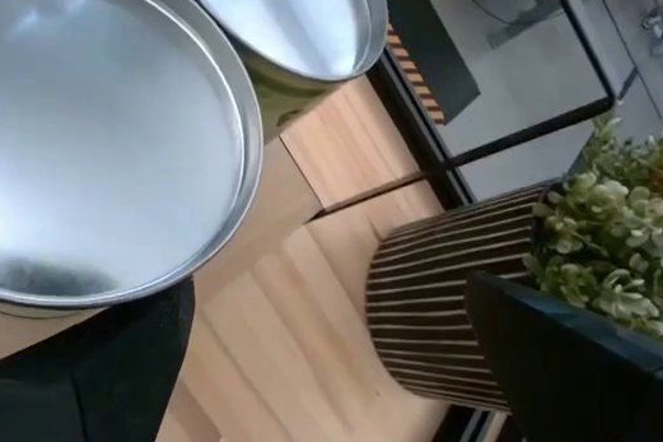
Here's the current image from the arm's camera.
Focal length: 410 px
does the gripper need to shift right to line up with the ribbed pot at (466, 242)
Reply YES or NO.
Answer: YES
How far left or right should I steer the arm to line up with the teal-sided can at (304, 28) in centimeters?
Answer: left 0.9
Determine the vertical component, in the gripper camera image, of the teal-sided can at (304, 28)'s offset from the gripper's pointing line. (in centimeters)
Answer: up 6.4
Say the depth of the ribbed pot at (466, 242). (in centimeters) Just the number.
Answer: 23.0
How far to go forward till I'm level with the teal-sided can at (304, 28) in centimeters? Just the number.
Answer: 2.2
